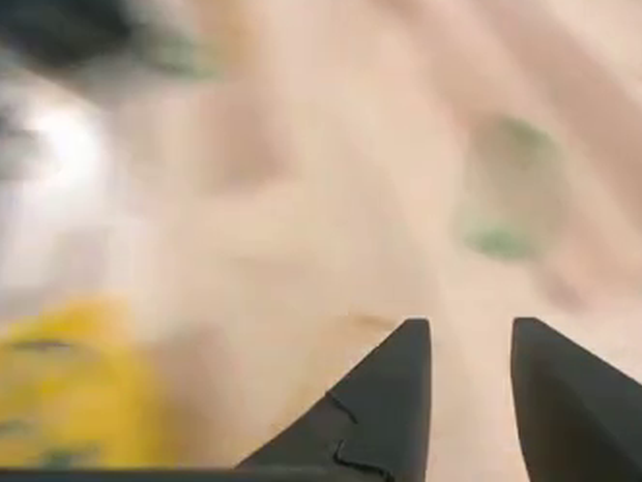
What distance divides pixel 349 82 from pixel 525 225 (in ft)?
0.541

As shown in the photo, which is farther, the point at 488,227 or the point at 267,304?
the point at 267,304

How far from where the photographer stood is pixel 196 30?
50.1 centimetres

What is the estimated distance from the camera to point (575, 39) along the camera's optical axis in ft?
1.081

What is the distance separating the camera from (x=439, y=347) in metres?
0.245

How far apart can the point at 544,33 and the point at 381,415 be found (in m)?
0.327

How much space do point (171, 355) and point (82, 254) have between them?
0.108m

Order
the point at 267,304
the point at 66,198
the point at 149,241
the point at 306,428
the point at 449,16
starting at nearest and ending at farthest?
1. the point at 306,428
2. the point at 267,304
3. the point at 149,241
4. the point at 449,16
5. the point at 66,198

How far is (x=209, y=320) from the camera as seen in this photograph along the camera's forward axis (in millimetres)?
303

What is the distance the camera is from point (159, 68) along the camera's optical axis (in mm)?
482

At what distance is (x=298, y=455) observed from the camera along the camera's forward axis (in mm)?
62

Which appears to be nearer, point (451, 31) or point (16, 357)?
point (16, 357)

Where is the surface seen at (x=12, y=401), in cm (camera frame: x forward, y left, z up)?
(27.5, 12.3, -6.5)

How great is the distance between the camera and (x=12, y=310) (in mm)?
363

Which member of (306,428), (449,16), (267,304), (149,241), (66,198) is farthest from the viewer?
(66,198)

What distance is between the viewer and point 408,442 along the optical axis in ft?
0.222

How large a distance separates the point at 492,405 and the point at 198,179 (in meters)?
0.224

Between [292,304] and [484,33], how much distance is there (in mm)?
201

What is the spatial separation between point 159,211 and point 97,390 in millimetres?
127

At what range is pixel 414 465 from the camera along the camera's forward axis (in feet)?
0.248

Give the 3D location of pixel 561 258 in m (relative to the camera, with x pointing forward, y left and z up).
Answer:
(0.248, -0.099, -0.007)

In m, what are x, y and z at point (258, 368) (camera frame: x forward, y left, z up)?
(0.275, 0.025, -0.054)

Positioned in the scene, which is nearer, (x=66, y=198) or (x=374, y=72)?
(x=374, y=72)
